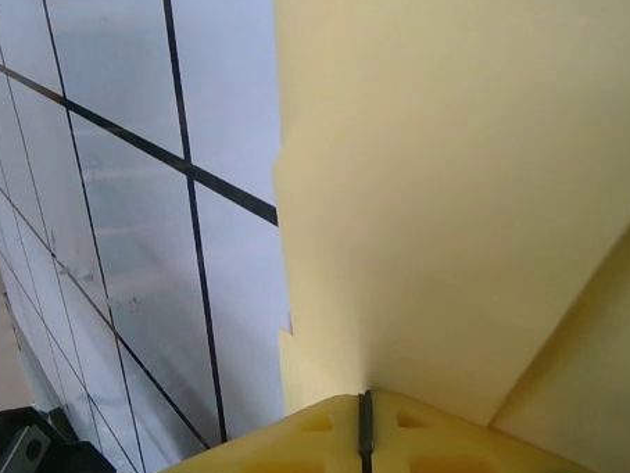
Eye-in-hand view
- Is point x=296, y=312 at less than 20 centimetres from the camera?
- yes
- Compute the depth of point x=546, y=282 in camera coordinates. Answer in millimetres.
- About 61 millimetres from the camera.
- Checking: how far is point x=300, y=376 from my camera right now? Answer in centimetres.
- 11.5 centimetres from the camera.
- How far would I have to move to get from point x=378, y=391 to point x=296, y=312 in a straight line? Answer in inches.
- Best guess: 1.0 inches.
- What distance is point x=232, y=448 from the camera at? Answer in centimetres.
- It's 7.4 centimetres away.
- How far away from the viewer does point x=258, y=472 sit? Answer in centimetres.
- Around 7.1 centimetres.
